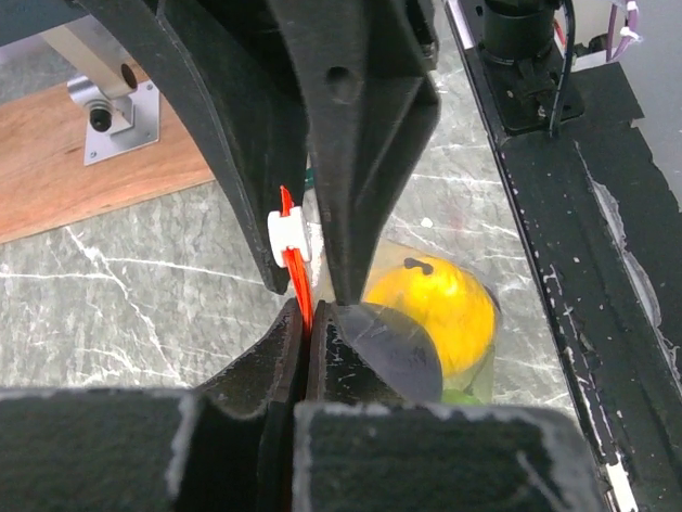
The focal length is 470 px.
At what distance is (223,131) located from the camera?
14.0 cm

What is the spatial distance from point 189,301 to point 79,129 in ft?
0.967

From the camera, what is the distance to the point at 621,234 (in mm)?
371

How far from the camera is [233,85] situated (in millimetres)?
140

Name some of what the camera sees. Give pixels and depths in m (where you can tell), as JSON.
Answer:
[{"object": "zipper", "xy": [300, 285]}, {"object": "white slider", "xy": [287, 235], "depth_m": 0.149}]

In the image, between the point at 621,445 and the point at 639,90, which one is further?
the point at 639,90

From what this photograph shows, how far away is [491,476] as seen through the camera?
31 mm

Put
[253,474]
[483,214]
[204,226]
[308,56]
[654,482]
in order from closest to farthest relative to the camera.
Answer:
[253,474], [308,56], [654,482], [483,214], [204,226]

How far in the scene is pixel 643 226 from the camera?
37.1cm

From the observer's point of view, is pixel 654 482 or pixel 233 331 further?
pixel 233 331

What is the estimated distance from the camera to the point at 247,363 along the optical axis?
93mm

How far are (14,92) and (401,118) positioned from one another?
72.7cm

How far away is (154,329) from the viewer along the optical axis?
45.2 centimetres

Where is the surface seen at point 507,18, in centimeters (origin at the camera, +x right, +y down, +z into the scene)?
(14.5, -20.6, 40.7)

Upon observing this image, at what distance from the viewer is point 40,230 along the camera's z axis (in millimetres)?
536

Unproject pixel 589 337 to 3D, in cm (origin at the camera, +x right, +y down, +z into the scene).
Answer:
(18.7, 6.2, 35.3)

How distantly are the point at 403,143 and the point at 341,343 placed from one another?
8.8 centimetres

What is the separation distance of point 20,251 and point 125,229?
0.471ft
